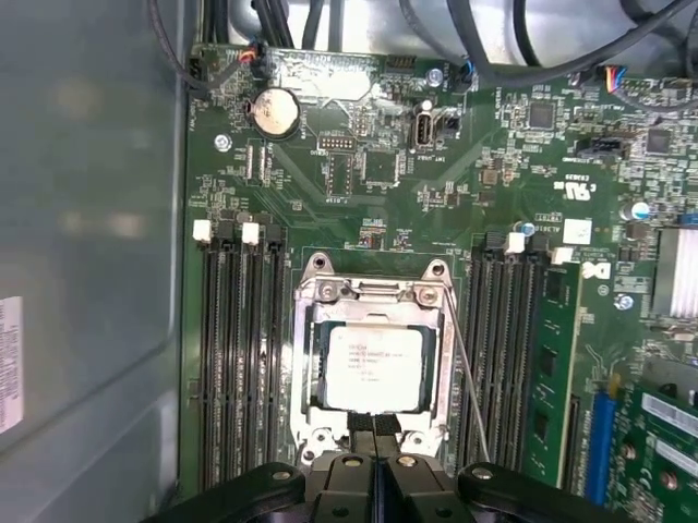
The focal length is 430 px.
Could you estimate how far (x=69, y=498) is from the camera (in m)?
0.126

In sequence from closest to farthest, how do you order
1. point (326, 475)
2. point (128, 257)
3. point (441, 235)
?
1. point (326, 475)
2. point (128, 257)
3. point (441, 235)

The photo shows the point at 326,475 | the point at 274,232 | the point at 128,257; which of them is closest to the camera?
the point at 326,475

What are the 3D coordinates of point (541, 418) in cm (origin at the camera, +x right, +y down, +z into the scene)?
(8.8, 7.0, 19.6)

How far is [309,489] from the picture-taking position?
0.344 feet

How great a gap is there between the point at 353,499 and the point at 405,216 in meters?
0.136

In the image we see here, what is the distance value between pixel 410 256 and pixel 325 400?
0.259 feet

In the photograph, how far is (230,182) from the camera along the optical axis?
199 millimetres

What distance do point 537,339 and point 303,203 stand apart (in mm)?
128

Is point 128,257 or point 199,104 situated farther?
point 199,104

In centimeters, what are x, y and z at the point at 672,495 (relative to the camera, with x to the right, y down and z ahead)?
(12.7, 9.0, 16.8)

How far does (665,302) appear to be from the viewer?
0.204m

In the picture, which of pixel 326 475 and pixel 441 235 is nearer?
pixel 326 475

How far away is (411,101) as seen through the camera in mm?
200

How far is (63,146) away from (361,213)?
0.121 m

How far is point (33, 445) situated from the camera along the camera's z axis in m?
0.107

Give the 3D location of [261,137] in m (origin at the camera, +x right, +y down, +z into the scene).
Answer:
(-0.040, -0.060, 0.199)

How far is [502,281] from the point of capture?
0.204 meters

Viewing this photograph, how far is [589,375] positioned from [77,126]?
23.7 cm

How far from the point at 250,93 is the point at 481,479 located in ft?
0.585

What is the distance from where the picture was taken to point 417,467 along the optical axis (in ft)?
0.365

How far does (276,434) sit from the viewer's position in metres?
0.209

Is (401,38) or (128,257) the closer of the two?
(128,257)
